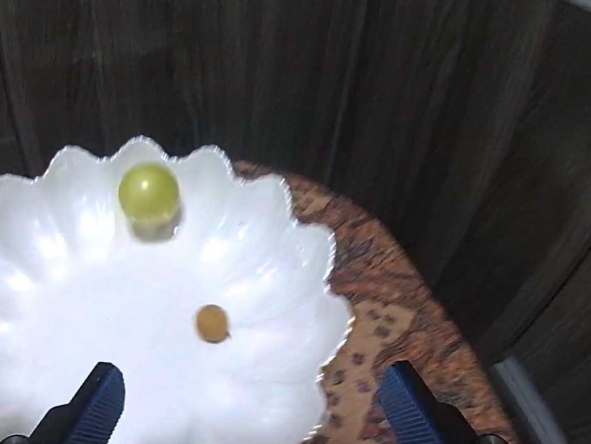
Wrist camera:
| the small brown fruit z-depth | 24.6 centimetres |
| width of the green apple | 4.5 centimetres |
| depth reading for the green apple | 26.5 centimetres |
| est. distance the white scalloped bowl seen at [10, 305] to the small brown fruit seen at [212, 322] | 15.3 centimetres |
